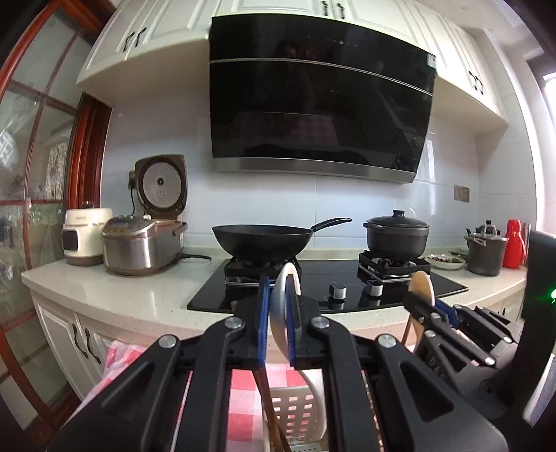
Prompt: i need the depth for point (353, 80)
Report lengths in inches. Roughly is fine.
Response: Maybe 24 in.

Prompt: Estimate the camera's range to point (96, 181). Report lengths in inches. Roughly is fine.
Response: 34 in or so.

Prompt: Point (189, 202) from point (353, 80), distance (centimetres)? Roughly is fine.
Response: Roughly 86 cm.

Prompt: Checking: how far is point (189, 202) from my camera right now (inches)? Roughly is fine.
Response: Looks like 36 in.

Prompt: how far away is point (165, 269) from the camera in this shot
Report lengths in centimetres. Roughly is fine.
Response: 67 cm or so.

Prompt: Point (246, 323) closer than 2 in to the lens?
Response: No.

